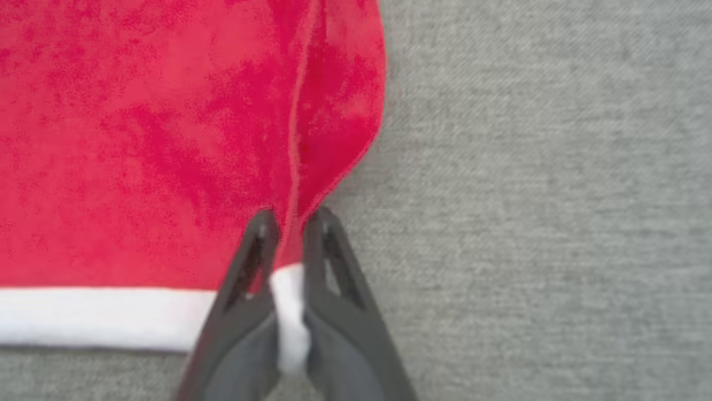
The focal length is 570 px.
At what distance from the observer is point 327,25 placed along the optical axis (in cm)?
12.1

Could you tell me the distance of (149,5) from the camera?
130 millimetres

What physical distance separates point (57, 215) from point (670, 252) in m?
0.120

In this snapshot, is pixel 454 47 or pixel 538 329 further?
pixel 454 47

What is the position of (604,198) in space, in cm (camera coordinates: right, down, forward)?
(4.8, -0.1, 11.8)

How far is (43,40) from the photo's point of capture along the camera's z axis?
125mm

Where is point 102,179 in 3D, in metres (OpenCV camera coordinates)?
(-0.054, -0.004, 0.114)

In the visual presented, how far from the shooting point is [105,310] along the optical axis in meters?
0.106

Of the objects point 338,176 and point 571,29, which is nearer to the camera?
point 338,176

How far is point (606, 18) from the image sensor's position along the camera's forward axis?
0.444 feet

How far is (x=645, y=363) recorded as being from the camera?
10.7 centimetres

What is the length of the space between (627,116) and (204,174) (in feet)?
0.288

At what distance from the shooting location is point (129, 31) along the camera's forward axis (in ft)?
0.417

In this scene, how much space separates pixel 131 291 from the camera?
10.7 cm

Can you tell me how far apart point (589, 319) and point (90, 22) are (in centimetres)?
12.5

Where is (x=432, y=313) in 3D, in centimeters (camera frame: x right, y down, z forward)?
(1.4, 2.1, 11.0)

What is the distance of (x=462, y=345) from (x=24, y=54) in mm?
116

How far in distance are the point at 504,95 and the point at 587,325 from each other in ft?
0.162

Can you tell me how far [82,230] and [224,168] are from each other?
0.107ft

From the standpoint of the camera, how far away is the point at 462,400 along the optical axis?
104mm
